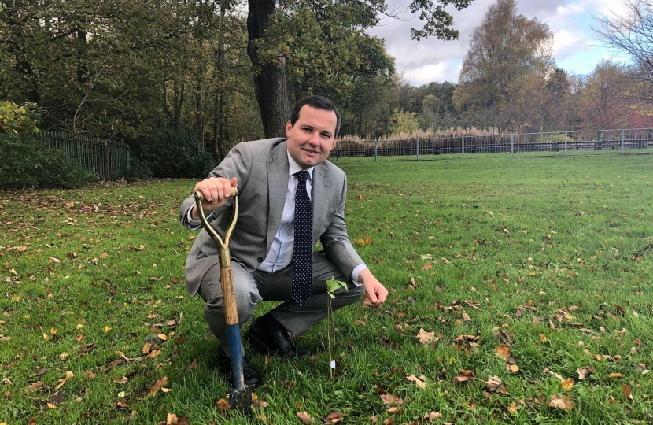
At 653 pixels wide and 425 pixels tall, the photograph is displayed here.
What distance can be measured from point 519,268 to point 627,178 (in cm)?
1105

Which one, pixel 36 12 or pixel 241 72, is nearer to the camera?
pixel 36 12

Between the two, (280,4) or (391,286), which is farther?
(280,4)

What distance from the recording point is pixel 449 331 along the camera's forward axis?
315cm

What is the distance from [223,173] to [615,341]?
286cm

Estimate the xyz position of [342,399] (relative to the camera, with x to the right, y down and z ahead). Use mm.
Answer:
(91, 1057, 2328)

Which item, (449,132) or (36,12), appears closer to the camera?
(36,12)

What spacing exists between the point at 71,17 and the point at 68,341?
1232 cm

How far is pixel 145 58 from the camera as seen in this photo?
45.5 feet

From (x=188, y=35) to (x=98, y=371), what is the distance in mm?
14802

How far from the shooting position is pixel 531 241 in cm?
576

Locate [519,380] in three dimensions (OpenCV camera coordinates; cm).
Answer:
(116, 101, 246)

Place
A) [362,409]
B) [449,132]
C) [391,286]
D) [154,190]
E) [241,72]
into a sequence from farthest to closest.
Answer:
[449,132] > [241,72] > [154,190] > [391,286] > [362,409]

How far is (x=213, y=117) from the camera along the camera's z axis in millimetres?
22172

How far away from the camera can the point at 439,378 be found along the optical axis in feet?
8.27

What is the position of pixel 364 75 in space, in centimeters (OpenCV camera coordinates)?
(244, -878, 2631)

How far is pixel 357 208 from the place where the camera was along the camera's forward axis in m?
8.86

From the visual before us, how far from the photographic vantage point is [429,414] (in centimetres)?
218

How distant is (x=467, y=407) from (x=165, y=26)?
15.0 metres

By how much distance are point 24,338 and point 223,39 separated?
1643 centimetres

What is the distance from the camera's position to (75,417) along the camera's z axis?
87.0 inches

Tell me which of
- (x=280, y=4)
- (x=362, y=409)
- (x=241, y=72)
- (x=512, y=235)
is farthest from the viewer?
(x=241, y=72)

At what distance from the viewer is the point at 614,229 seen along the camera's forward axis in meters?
6.20
